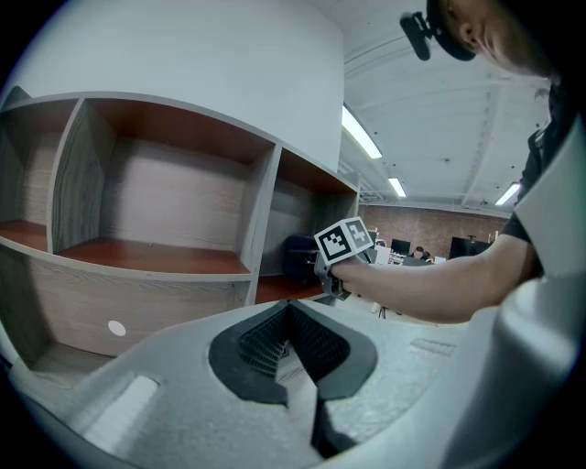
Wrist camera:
[request] Judge whether the spot at x=363, y=195 lies more than 7400 mm away from the camera.
Options: No | Yes
[reply] No
[request] Which has the lower depth value, the spot at x=218, y=277 or the spot at x=223, y=296?
Options: the spot at x=223, y=296 | the spot at x=218, y=277
[reply] the spot at x=218, y=277
[request] So how much further back is the spot at x=368, y=116 than the spot at x=201, y=185, then?
Options: 2953 mm | 851 mm | 1288 mm | 1951 mm
[reply] 1288 mm
[request] I'd like the distance from the camera to the spot at x=235, y=224.
Options: 77 mm | 152 mm | 298 mm
[reply] 298 mm
[request] The spot at x=320, y=207 and the spot at x=201, y=185: distance?
Options: 339 mm | 189 mm
[reply] 339 mm
